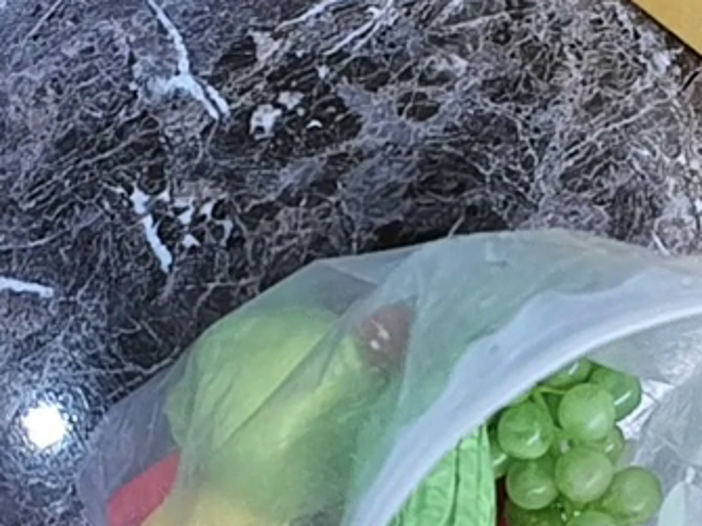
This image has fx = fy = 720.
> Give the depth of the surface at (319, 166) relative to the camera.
around 12.4 inches
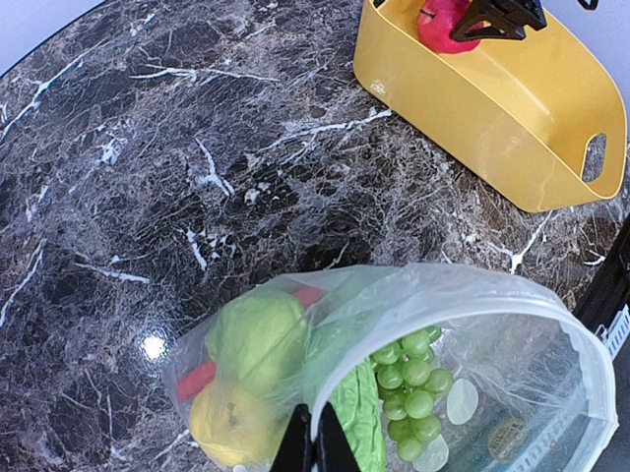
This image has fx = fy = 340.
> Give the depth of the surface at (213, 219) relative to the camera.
around 11.8 inches
